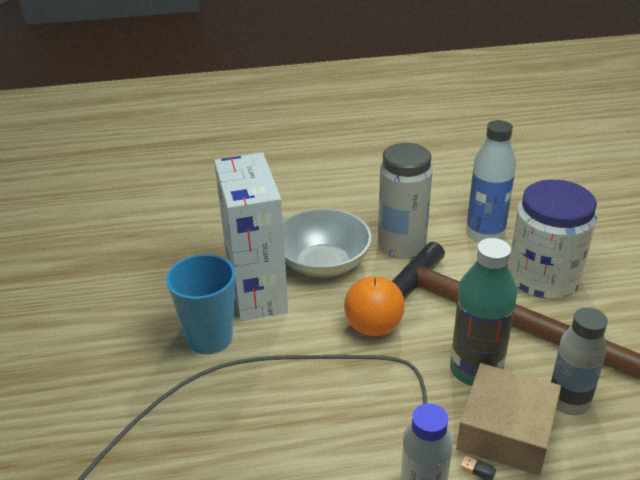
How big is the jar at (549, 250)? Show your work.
Physical size ~ 13.9 cm
Edge pixels: (540, 297), (564, 180)
Size in pixels = sqrt((564 - 540)**2 + (297 - 180)**2) = 119 px
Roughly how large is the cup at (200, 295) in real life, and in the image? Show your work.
Physical size ~ 10.7 cm
Edge pixels: (200, 255), (200, 353)
Size in pixels = 353 - 255 = 98 px
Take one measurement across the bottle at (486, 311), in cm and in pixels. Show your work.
Physical size ~ 5.5 cm
Edge pixels: (456, 308), (513, 315)
Size in pixels = sqrt((513 - 456)**2 + (315 - 308)**2) = 57 px
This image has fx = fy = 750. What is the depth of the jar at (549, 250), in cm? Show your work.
Depth = focal length * physical size / size in pixels = 750 * 13.9 / 119 = 87.6 cm
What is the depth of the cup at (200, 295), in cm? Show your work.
Depth = focal length * physical size / size in pixels = 750 * 10.7 / 98 = 81.9 cm
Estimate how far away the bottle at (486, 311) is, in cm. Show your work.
Depth = focal length * physical size / size in pixels = 750 * 5.5 / 57 = 72.4 cm
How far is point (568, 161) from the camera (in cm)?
112.9
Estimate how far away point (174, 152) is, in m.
1.176
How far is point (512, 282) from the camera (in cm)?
71.8
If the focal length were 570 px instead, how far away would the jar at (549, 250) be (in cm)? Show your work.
Depth = focal length * physical size / size in pixels = 570 * 13.9 / 119 = 66.6 cm
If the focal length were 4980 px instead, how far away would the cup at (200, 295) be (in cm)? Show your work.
Depth = focal length * physical size / size in pixels = 4980 * 10.7 / 98 = 543.7 cm
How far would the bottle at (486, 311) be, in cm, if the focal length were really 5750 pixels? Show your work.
Depth = focal length * physical size / size in pixels = 5750 * 5.5 / 57 = 554.8 cm
